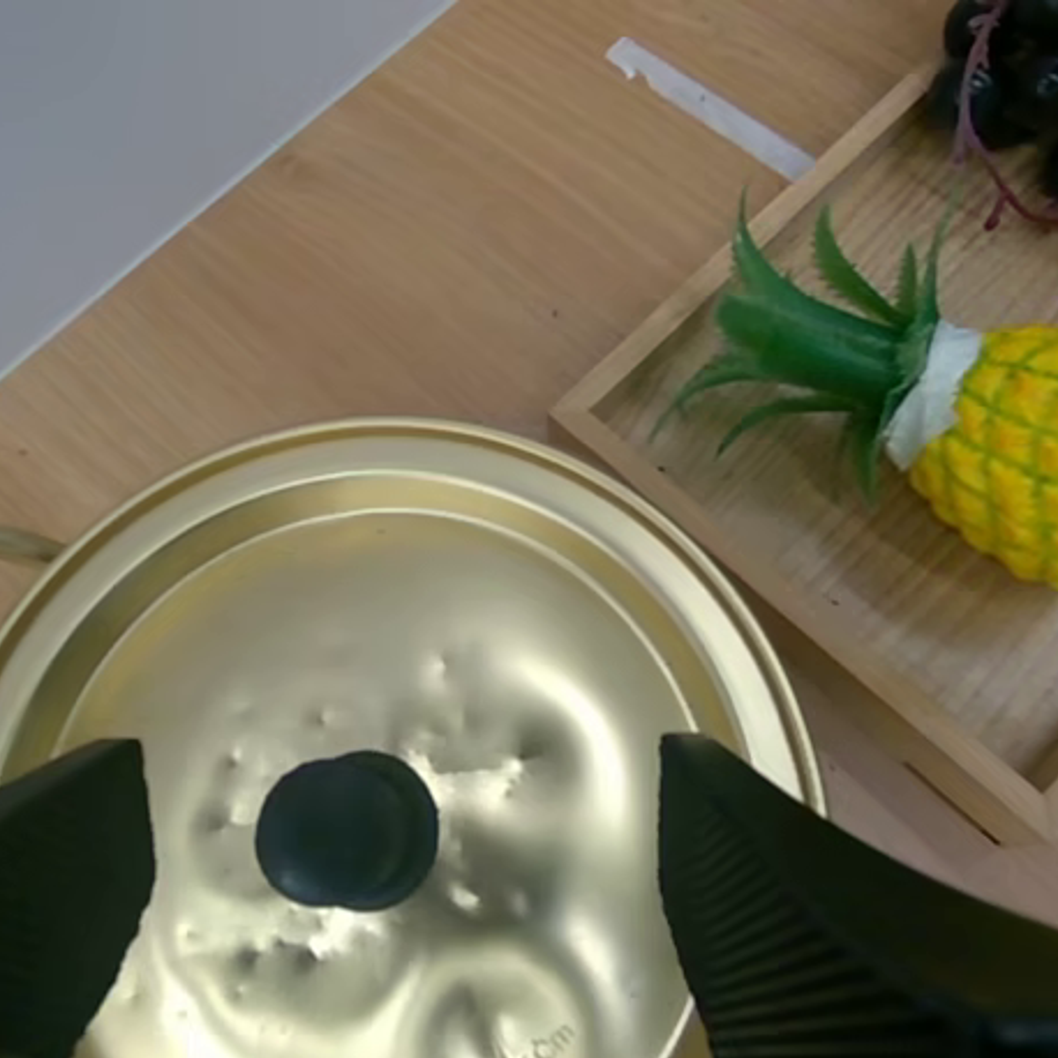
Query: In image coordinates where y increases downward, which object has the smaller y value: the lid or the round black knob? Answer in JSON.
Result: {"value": "the lid"}
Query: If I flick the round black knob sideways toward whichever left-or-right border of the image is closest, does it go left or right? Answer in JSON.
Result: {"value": "left"}
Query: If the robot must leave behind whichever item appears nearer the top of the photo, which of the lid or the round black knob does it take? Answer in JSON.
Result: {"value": "the round black knob"}
